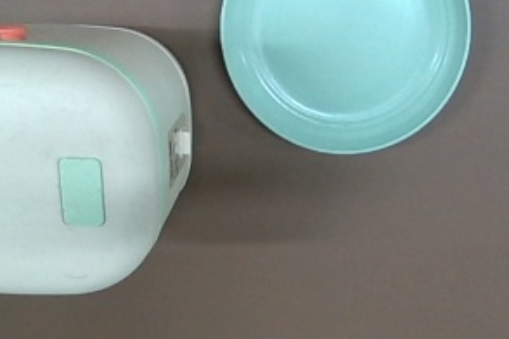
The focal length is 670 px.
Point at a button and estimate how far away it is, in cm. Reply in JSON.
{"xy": [78, 173], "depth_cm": 40.0}
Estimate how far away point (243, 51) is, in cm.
54.6
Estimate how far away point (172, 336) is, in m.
0.65
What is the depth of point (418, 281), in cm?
62.5
